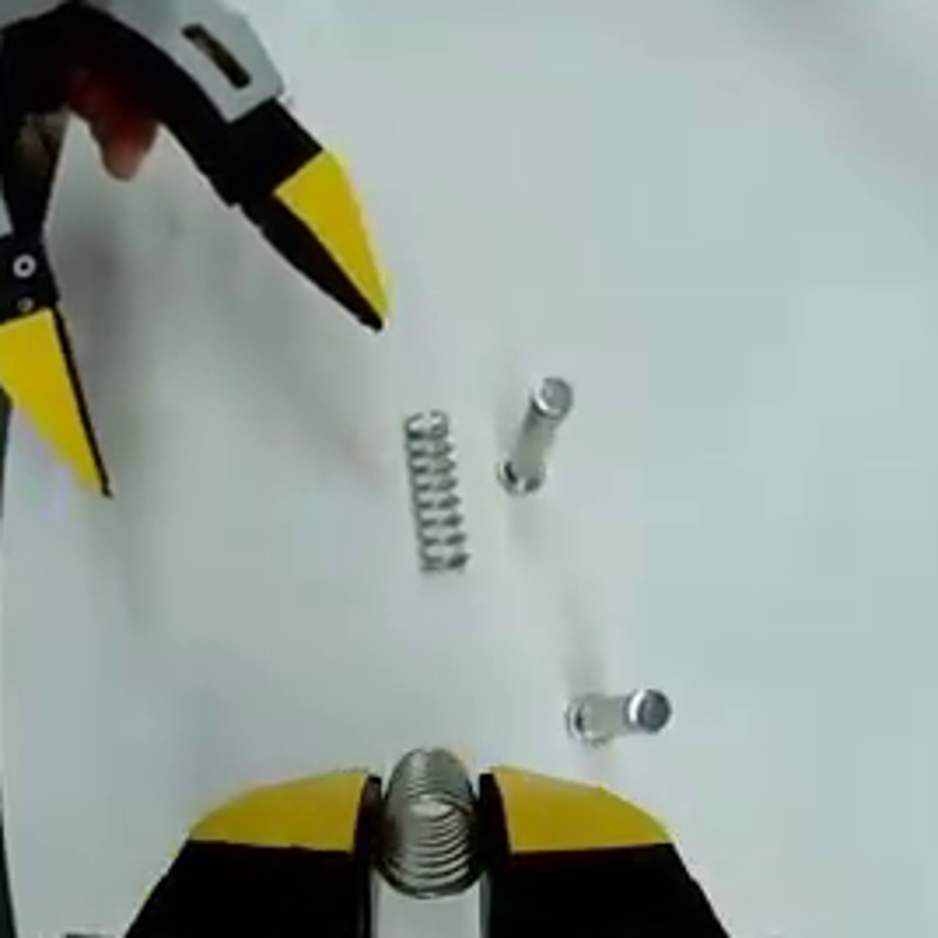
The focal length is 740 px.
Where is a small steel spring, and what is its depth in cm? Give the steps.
Location: (432, 467)
Endpoints: (424, 415), (445, 568)
Span in pixels = √((445 - 424)² + (568 - 415)²) = 154 px
Physical span ≈ 5.3 cm
Distance from the camera = focal length · physical span / span in pixels = 740 · 5.3 / 154 = 25.5 cm
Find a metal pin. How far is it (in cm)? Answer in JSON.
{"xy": [551, 397], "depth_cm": 19.9}
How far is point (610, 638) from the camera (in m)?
0.229
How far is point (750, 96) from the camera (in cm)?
34.0
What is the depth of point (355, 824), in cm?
9.1
